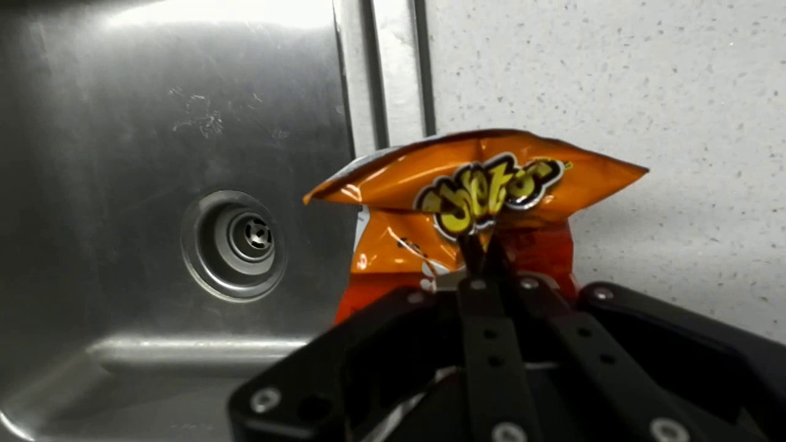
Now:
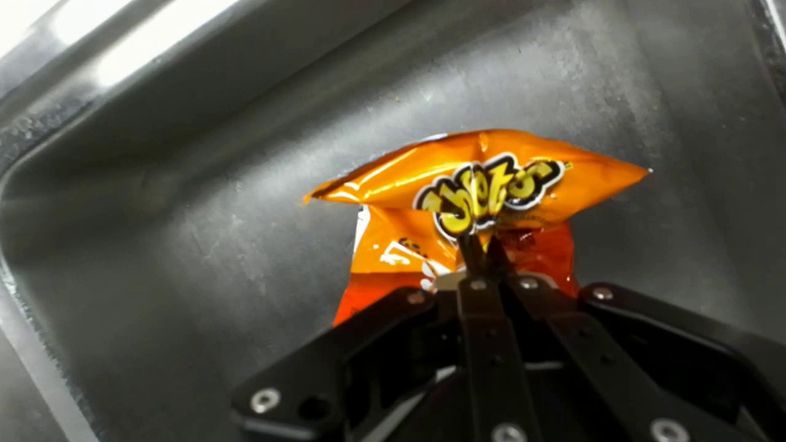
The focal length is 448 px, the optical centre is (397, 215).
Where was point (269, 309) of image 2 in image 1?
[86, 115]
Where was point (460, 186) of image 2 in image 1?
moved
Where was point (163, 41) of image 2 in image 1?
out of view
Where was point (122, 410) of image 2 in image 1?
out of view
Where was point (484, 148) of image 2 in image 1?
moved
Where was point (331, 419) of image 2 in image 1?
on the gripper
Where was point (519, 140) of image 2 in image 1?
moved
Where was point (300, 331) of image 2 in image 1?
[106, 141]
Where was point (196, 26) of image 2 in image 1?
out of view
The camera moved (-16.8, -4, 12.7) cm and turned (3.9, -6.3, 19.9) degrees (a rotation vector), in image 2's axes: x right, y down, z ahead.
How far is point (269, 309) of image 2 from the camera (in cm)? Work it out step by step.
In image 1: (86, 115)
Lens distortion: small
Without the rotation = (86, 115) rotated by (-3.9, 6.3, -19.9) degrees = (146, 247)
Parallax in x = 146 - 269 = -123 px
Pixels from centre = 146 - 397 = -251 px
Depth = (focal length × move right - pixels from centre × move ahead) / parallax = (448 × (-16.8) - (-251) × 12.7) / (-123) = (-7526.4 - (-3187.7)) / (-123) = -4338.7 / (-123) = 35.3 cm
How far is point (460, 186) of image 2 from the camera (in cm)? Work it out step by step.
In image 1: it moved, so can't triangulate
Depth ≈ 14.3 cm
